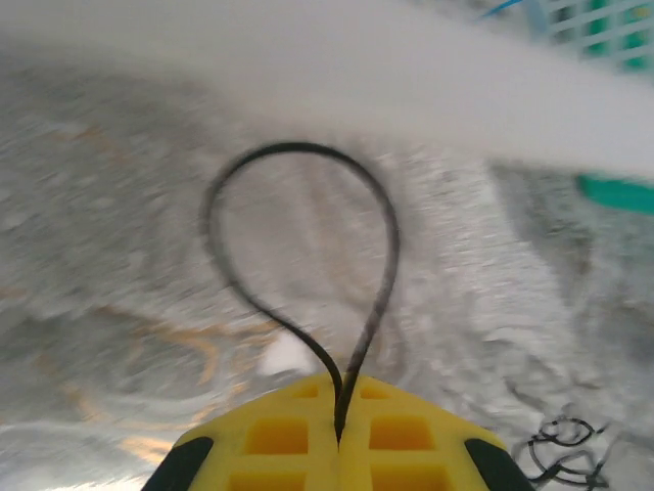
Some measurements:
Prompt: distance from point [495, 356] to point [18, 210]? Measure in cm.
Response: 21.0

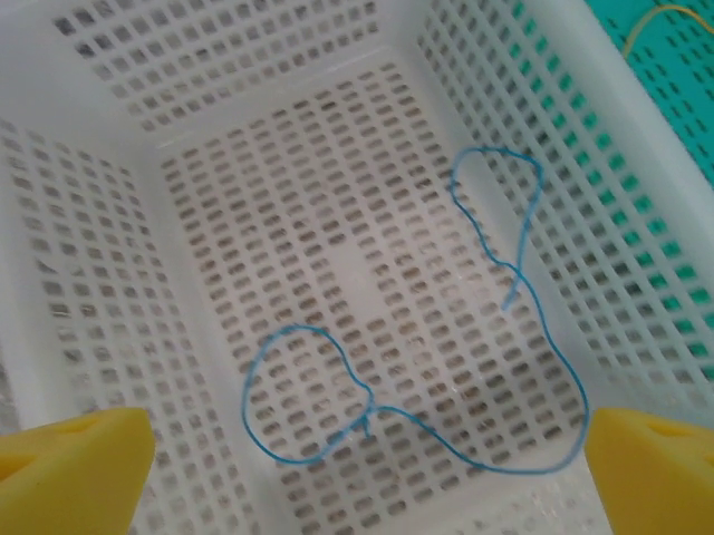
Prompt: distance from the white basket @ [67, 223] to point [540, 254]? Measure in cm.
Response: 24.2

